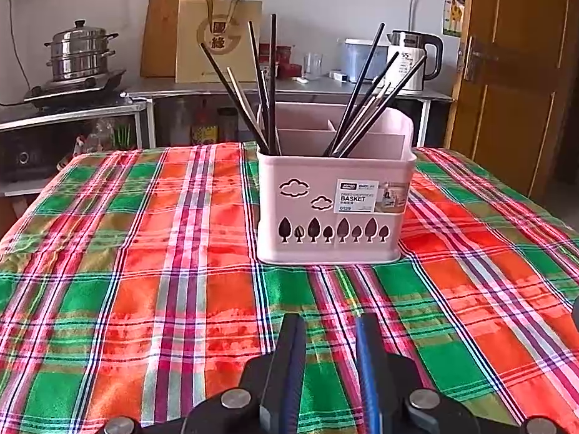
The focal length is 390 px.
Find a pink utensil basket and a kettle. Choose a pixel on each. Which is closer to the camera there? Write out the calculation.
Pink utensil basket: pixel (323, 209), depth ~ 35.5 cm
Kettle: pixel (406, 43), depth ~ 126.6 cm
Compare the depths: 35.5 < 126.6
Answer: pink utensil basket
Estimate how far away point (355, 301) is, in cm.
32.6
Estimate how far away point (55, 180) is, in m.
0.49
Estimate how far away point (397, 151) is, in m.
0.38
